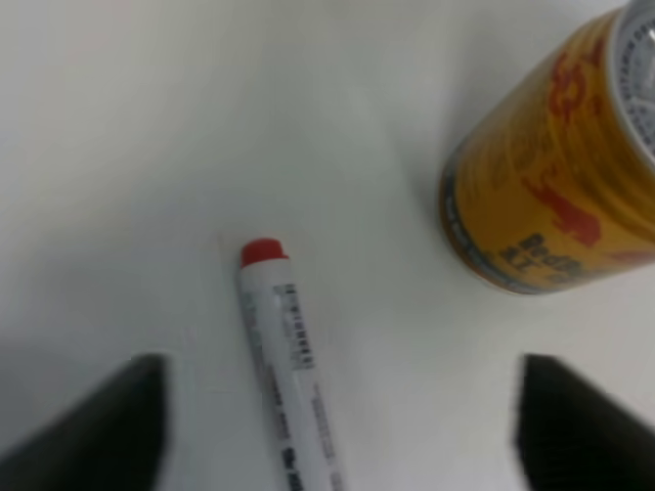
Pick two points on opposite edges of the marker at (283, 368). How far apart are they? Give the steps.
Actual span: about 1.7 cm
Opposite edges: (258, 375), (314, 361)
Span in the image = sqrt((314 - 258)^2 + (375 - 361)^2) = 58 px
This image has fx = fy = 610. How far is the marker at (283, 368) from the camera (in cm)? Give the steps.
Distance = focal length * actual span / span in the image = 610 * 1.7 / 58 = 17.9 cm
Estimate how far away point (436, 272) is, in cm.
20.4
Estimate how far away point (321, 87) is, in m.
0.212
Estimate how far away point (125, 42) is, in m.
0.198
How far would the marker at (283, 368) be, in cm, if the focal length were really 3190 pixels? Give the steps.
Distance = focal length * actual span / span in the image = 3190 * 1.7 / 58 = 93.5 cm
